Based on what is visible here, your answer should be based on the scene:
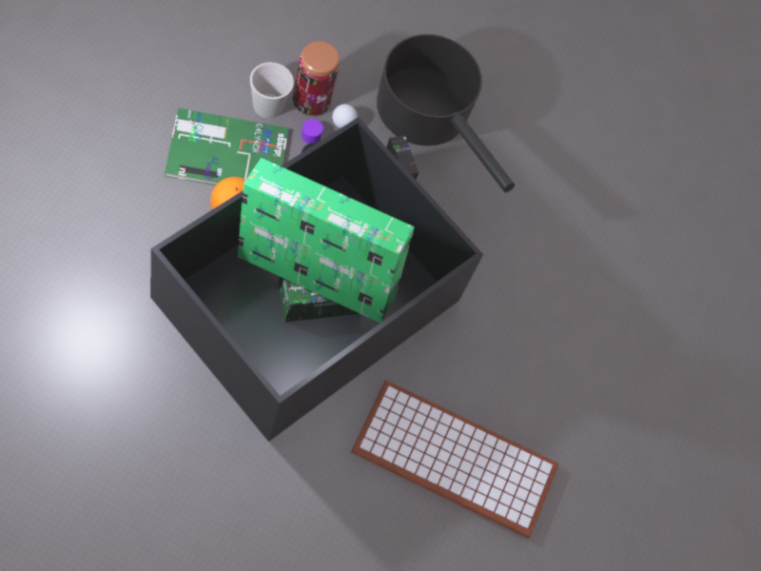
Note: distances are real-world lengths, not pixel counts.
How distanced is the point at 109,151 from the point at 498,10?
0.774 meters

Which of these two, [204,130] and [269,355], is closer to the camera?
[269,355]

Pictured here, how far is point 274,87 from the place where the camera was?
2198 millimetres

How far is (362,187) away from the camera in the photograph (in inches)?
83.96

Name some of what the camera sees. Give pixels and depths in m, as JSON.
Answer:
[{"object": "pot", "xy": [434, 90], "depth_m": 2.274}, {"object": "cylinder", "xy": [312, 130], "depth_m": 2.170}]

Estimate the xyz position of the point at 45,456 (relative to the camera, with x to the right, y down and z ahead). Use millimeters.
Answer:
(-493, 251, 1882)

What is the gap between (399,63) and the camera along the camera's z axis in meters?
2.255

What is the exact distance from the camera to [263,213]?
73.98 inches

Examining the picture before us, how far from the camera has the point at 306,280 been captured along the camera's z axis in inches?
77.38

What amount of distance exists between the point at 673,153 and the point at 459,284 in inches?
21.84

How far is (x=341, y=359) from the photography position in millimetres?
1851

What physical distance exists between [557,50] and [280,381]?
0.843 m

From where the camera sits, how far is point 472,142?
2.121 meters

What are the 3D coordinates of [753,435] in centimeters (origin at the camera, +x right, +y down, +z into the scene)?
(60.9, 24.5, 209.1)

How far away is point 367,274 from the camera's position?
188.4cm

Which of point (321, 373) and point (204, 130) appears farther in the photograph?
point (204, 130)

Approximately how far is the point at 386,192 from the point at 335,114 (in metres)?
0.198

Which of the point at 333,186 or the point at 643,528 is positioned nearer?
the point at 643,528
